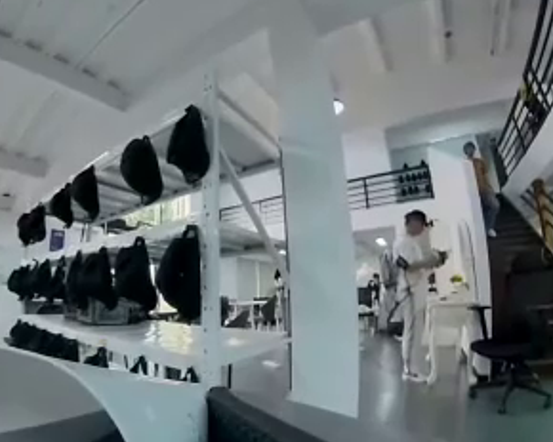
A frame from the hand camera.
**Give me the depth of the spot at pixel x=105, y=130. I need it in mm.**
2269 millimetres.

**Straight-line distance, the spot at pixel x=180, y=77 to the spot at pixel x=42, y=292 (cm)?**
162.3 centimetres.

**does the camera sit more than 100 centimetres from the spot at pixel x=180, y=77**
Yep.

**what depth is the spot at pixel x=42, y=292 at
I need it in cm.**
124.7 centimetres.

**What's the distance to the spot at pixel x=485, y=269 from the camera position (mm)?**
2424 millimetres.

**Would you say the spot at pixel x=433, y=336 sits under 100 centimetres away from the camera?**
Nope.

